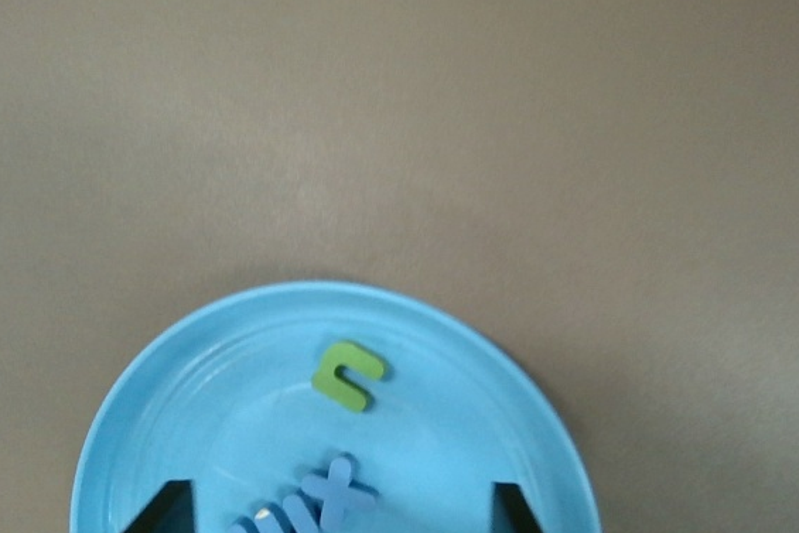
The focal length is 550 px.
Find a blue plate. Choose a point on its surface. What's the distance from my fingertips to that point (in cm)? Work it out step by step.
Where the fingertips would meet: at (342, 517), depth: about 16.4 cm
Blue plate: at (217, 406), depth: about 22.1 cm
Ahead = object depth - fingertip depth = 22.1 - 16.4 = 5.7 cm
Right of the fingertips: about -5.4 cm
Down from the fingertips: about -2.3 cm
Distance = sqrt(ahead^2 + right^2 + down^2) = sqrt(5.7^2 + (-5.4)^2 + (-2.3)^2) = 8.2 cm
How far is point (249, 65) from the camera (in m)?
0.224
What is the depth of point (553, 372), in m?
0.211
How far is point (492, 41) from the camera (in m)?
0.211
